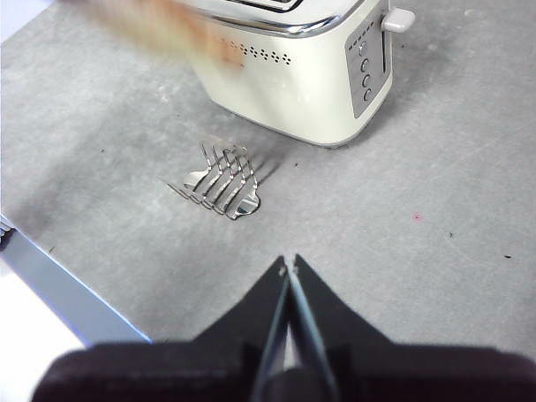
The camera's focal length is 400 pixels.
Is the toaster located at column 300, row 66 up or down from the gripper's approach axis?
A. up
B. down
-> A.
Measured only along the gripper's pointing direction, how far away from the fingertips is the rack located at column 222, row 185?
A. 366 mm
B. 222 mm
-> A.
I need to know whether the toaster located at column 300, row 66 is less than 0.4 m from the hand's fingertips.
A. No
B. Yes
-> B.
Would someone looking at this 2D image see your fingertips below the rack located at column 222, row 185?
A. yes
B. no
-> A.
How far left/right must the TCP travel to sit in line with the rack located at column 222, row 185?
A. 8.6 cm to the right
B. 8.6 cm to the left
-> B.
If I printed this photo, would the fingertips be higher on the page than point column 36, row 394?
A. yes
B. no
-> A.
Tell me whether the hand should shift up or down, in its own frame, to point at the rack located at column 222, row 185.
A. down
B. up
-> A.
